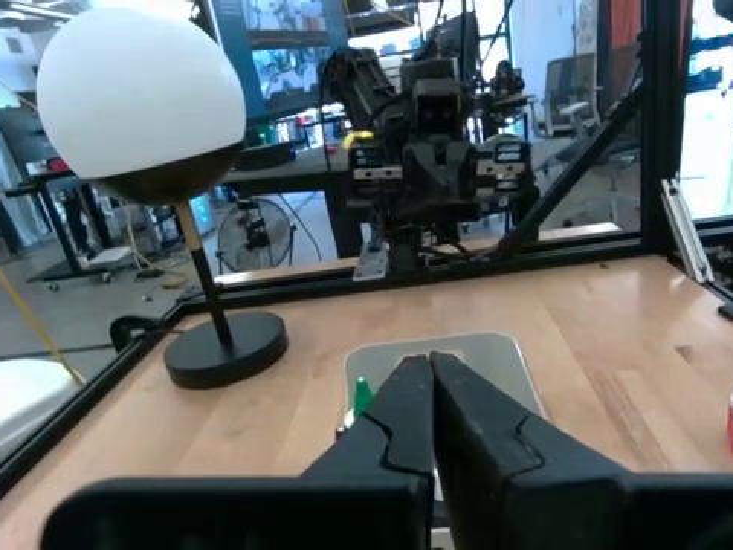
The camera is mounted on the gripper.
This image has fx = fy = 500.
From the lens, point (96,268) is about 4255 millimetres away.
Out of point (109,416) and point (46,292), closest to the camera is point (109,416).
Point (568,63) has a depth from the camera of 4209 millimetres.
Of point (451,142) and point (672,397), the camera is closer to point (672,397).
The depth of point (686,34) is 637 millimetres.
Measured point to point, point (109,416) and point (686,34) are 861 millimetres apart.
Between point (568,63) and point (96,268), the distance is 4410 millimetres.
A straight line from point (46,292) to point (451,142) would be 4526 millimetres long.
